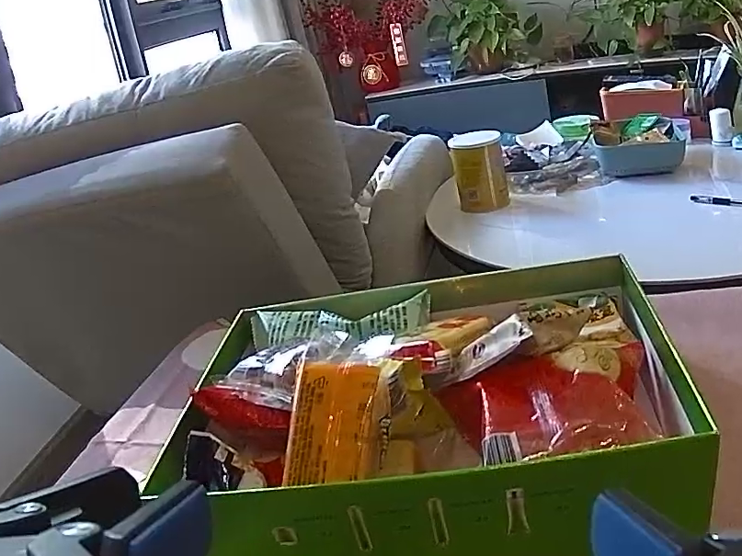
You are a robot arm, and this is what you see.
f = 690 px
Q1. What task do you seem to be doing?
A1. I seem to be picking up or sorting the wrapped packets in the box in front of me.

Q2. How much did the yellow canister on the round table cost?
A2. I can't tell the canister's price from the photo.

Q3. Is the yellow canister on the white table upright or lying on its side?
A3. Upright

Q4. For my lab report, what is the width of the orange packet at pixel (340, 424)? A rough figure will do. Write numbers in words.
A4. Forty-seven millimetres.

